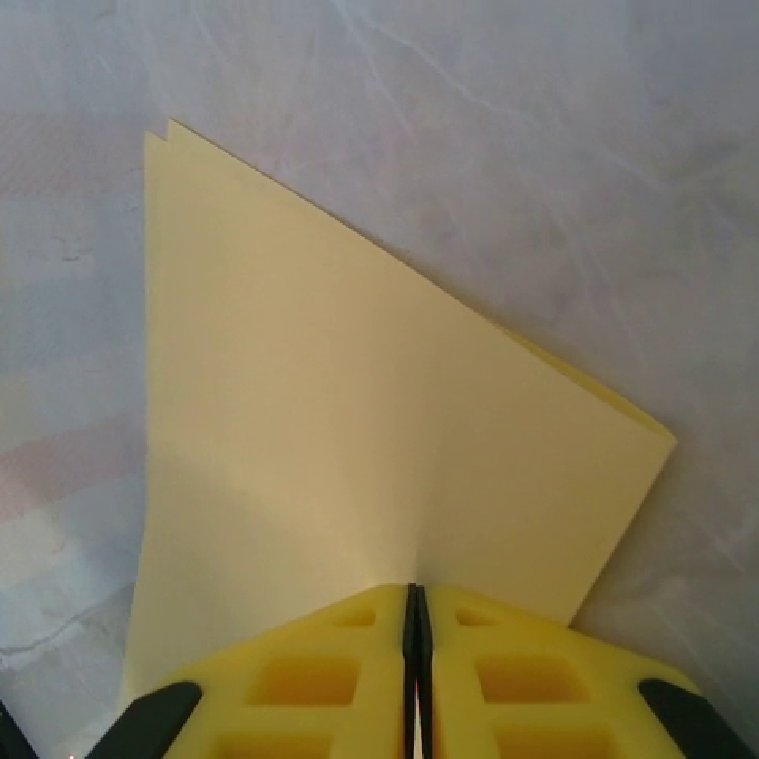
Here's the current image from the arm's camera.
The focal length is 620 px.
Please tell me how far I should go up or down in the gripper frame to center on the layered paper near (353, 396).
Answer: 1.2 in up
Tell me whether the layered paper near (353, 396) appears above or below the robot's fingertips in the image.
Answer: above
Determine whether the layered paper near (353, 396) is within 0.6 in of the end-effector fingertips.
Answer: no
